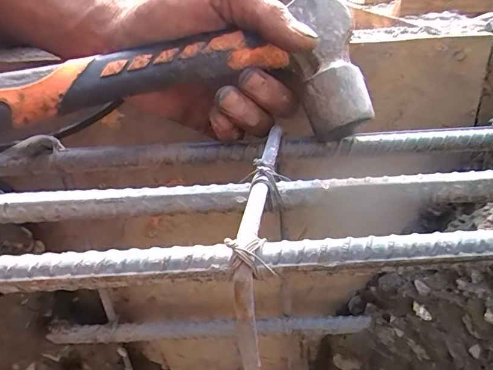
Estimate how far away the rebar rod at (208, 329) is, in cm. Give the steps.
Edges: (47, 335), (370, 325)
True size ≈ 27.8 cm
Apparent size = √((370 - 47)² + (335 - 325)²) = 323 px
Focal length ≈ 390 px
Distance = focal length · true size / apparent size = 390 · 27.8 / 323 = 33.6 cm
